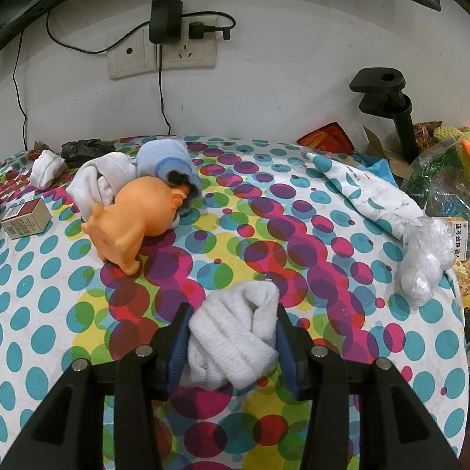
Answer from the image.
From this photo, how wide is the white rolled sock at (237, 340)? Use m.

~0.04 meters

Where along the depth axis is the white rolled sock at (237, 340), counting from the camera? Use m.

~0.09 meters

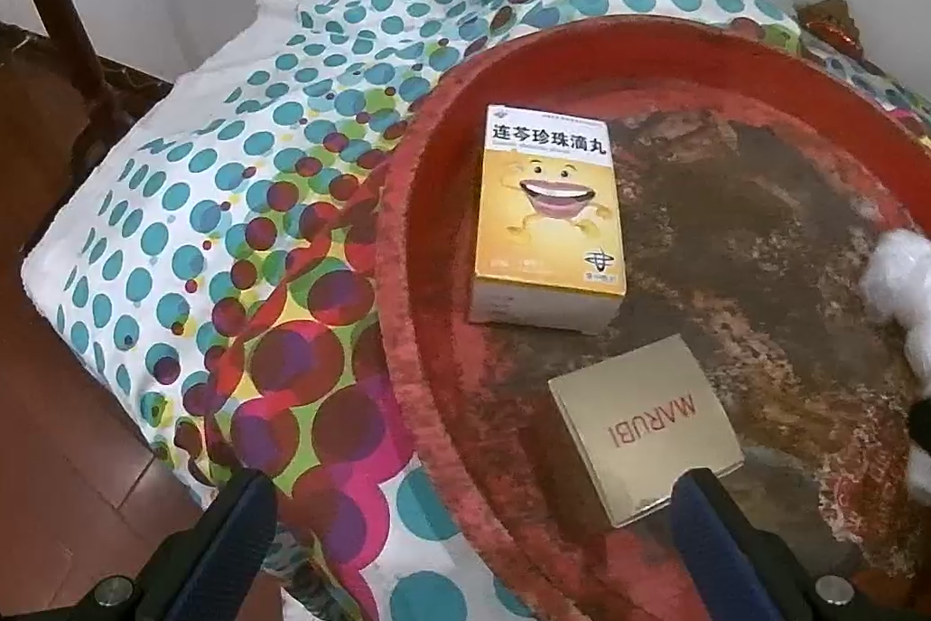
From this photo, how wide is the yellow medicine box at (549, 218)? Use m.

~0.05 meters

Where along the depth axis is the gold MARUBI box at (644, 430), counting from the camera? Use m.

~0.14 meters

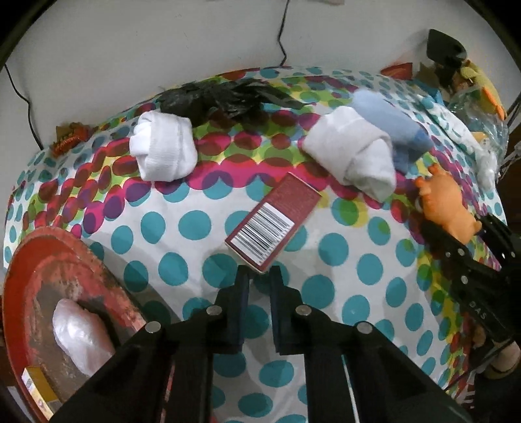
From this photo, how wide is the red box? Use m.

~0.03 meters

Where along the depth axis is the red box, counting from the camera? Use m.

~0.11 meters

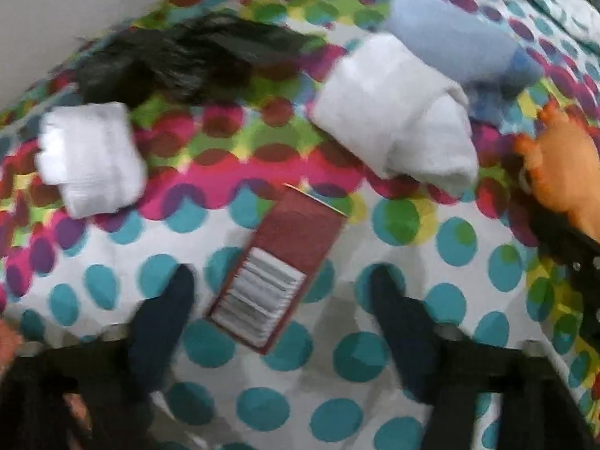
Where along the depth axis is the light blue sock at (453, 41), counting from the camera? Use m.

~0.13 meters

